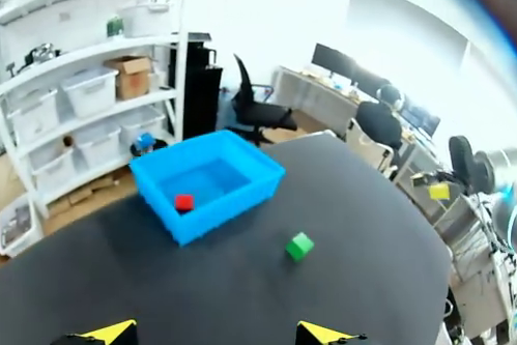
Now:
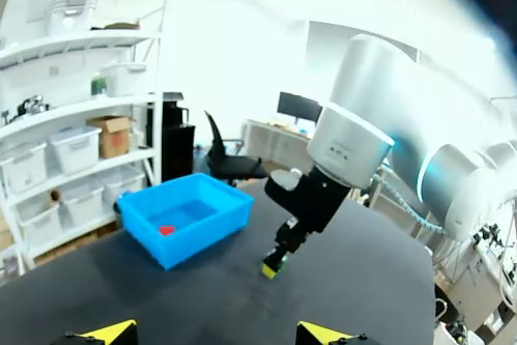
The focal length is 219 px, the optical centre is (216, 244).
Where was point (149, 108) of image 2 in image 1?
[173, 48]
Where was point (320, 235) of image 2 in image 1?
[346, 217]
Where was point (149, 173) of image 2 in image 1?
[171, 114]
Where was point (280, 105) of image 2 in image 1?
[315, 56]
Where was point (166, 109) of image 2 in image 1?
[191, 49]
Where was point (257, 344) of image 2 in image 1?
[265, 339]
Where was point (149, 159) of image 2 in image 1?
[171, 99]
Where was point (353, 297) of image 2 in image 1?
[367, 297]
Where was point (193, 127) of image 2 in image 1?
[220, 69]
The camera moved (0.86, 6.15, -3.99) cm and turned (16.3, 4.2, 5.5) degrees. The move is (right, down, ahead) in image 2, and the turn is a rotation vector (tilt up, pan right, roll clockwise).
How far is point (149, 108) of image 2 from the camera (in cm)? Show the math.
Same point in image 1: (173, 48)
Lens distortion: too large to triangulate
Depth by eye ≈ 148.5 cm
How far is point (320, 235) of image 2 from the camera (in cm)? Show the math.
Same point in image 1: (346, 217)
Lens distortion: too large to triangulate
Depth by eye ≈ 50.6 cm
